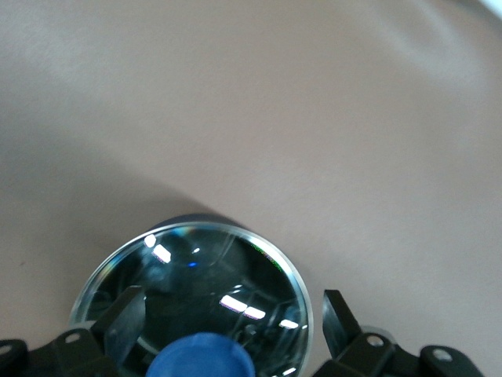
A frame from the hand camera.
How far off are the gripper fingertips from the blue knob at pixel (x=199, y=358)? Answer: Estimated at 3.2 centimeters.
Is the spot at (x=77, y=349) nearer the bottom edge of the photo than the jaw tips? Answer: Yes.
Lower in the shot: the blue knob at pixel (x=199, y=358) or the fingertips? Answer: The blue knob at pixel (x=199, y=358) is lower in the shot.
